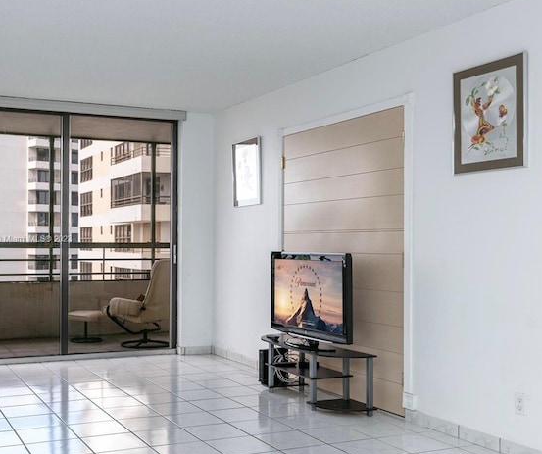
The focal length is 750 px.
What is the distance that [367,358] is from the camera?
16.4ft

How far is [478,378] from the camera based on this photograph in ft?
14.1

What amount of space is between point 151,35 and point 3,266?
3307 mm

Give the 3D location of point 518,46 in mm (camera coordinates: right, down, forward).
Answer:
(1332, -969, 4078)

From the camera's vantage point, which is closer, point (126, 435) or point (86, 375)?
point (126, 435)

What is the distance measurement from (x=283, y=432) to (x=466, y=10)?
269cm

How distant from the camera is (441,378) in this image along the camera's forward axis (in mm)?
4573

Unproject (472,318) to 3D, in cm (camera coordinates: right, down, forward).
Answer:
(116, 53, 434)

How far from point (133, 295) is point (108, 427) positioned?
3.17 meters

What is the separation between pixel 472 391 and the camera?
14.2 feet

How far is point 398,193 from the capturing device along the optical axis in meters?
4.99

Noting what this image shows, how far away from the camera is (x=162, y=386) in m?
6.02

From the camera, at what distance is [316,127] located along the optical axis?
19.6 feet

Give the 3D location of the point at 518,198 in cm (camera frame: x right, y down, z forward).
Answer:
(133, -15, 404)

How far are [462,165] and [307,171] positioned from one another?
186 cm

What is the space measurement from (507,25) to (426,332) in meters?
1.87

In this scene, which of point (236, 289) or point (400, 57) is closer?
point (400, 57)

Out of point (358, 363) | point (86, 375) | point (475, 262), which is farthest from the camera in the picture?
point (86, 375)

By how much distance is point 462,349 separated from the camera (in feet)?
14.5

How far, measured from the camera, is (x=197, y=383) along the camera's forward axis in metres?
6.15

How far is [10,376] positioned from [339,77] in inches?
148

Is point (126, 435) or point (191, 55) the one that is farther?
point (191, 55)

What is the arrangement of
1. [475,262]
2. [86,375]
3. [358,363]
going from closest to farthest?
[475,262] < [358,363] < [86,375]
